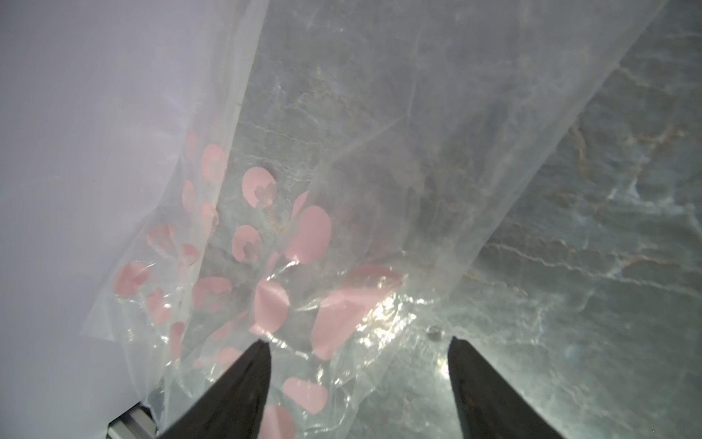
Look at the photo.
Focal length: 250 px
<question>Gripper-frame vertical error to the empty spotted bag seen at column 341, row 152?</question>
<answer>5.4 cm up.</answer>
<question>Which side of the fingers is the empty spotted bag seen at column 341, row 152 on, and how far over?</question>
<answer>0.7 cm to the left.</answer>
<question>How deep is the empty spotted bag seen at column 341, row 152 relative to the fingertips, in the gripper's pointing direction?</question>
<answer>8.2 cm.</answer>
